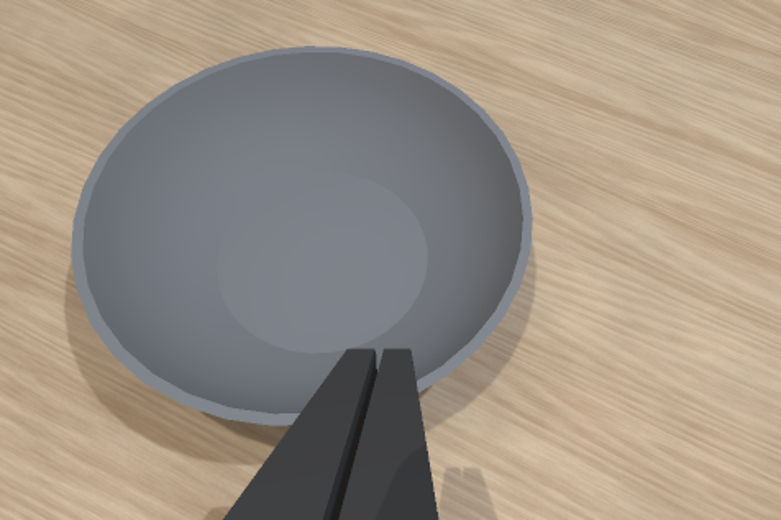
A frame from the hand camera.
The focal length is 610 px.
[request] What distance along the pointing axis separates the jaws from the bowl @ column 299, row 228?
a. 0.308 m b. 0.197 m c. 0.126 m d. 0.081 m
[reply] c. 0.126 m
[request] What distance along the pointing axis separates the jaws from pixel column 537, row 4?
a. 0.234 m b. 0.124 m
[reply] a. 0.234 m
[request] Along the gripper frame's vertical axis, how far is pixel column 537, row 4 from where the gripper points?
a. up by 0.069 m b. down by 0.069 m
[reply] a. up by 0.069 m
[request] distance left right from fingers to pixel column 537, row 4?
a. left by 0.055 m b. right by 0.055 m
[reply] b. right by 0.055 m
[request] How far must I translate sideways so my jaws align with the bowl?
a. right by 0.042 m b. left by 0.042 m
[reply] b. left by 0.042 m
